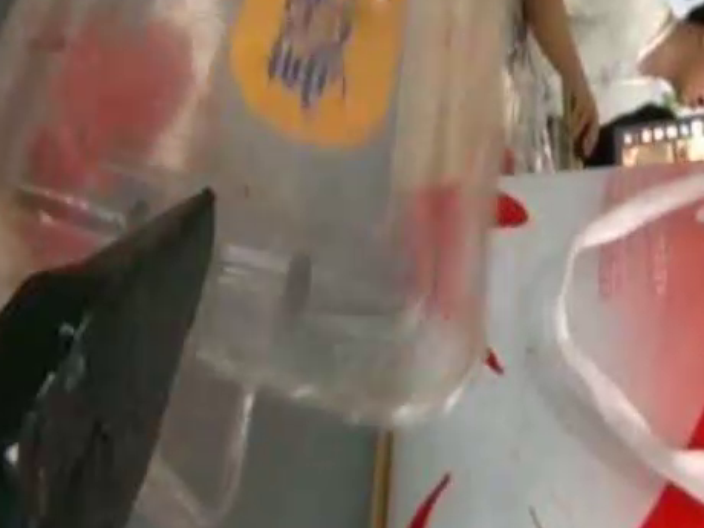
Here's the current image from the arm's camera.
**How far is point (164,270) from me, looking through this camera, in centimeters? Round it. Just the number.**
11

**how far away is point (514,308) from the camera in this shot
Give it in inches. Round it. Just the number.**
15

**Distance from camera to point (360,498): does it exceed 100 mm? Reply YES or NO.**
YES

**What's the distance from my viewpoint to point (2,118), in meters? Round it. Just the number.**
0.18

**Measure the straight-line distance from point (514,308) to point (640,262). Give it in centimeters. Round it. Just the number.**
7

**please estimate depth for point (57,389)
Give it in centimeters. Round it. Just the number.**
8

